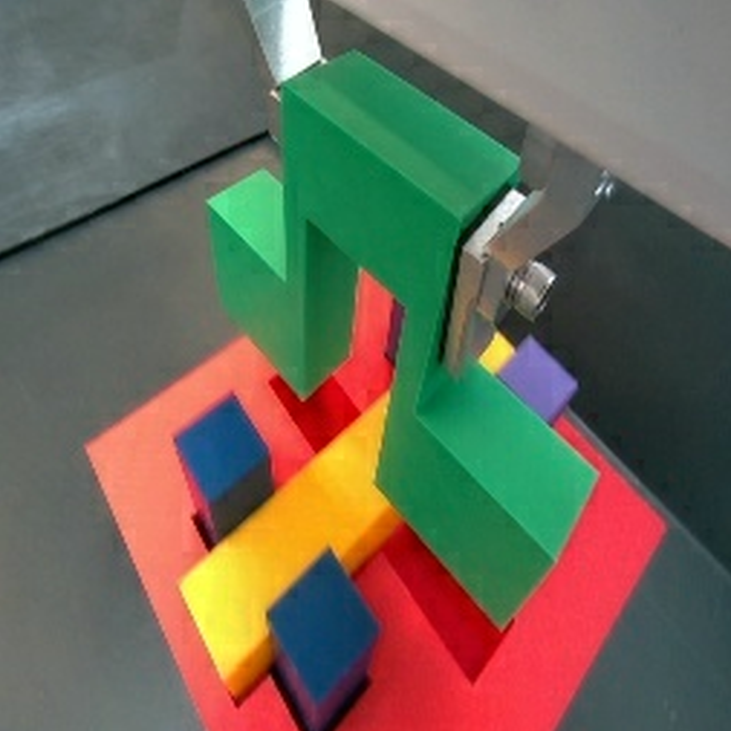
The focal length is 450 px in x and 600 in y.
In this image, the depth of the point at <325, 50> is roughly 0.44 m.
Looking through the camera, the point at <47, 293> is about 0.36 m away.
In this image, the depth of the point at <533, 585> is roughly 0.13 m.
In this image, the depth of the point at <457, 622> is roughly 0.26 m.
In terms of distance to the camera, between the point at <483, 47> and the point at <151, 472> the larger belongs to the point at <151, 472>.
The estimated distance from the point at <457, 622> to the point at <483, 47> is 0.24 m.
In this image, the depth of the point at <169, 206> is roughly 0.42 m.
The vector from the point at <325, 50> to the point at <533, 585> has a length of 0.43 m.
